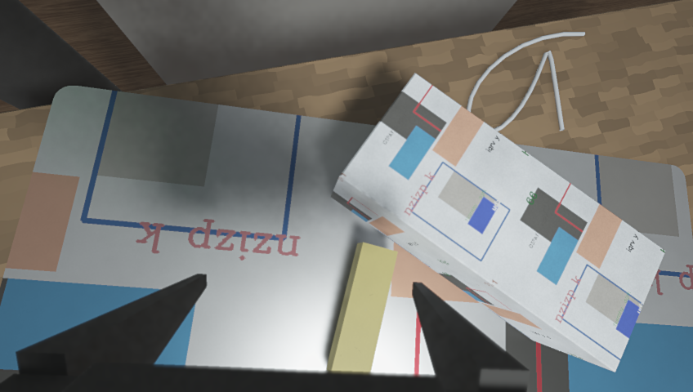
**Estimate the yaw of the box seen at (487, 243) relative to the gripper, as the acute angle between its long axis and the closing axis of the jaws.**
33°.

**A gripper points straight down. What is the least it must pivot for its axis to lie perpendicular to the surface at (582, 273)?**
0°.

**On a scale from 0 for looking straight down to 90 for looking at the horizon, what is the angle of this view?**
12°.

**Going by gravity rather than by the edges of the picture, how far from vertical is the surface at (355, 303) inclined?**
90°.

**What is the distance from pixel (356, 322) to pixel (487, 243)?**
9 cm.

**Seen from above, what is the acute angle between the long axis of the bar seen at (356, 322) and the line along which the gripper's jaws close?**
78°.

